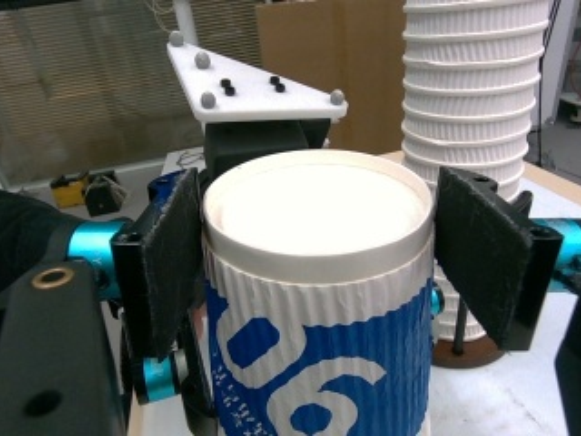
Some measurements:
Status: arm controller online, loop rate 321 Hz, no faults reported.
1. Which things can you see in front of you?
A blue and white ribbed container, a tall white ribbed stack, a white triangular plate with grey balls, and black gripper pads.
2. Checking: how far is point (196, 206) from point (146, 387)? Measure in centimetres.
6.9 cm.
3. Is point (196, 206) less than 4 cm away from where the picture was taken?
No.
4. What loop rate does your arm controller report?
321 Hz
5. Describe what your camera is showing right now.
Two black gripper pads are on either side of a white and blue ribbed cylinder, with a tall white ribbed column and a white triangular plate behind it.
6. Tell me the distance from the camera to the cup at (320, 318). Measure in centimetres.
8.3 cm.
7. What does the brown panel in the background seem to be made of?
Wood or cardboard
